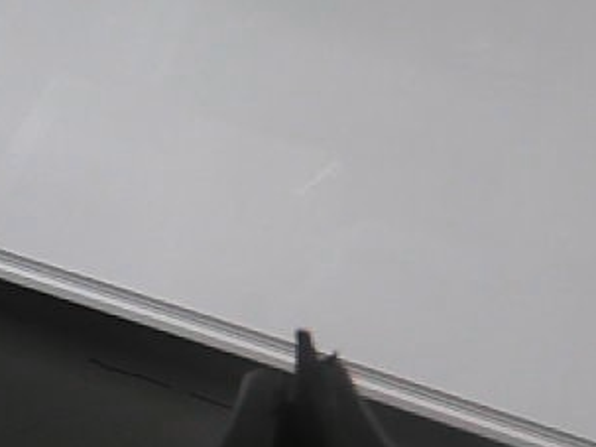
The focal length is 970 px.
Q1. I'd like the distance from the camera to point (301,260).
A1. 0.480m

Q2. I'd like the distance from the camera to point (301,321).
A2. 0.500m

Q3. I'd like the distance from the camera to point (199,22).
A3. 0.429m

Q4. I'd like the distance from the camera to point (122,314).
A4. 0.520m

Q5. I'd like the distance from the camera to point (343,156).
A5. 0.445m

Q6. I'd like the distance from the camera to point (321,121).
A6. 0.439m

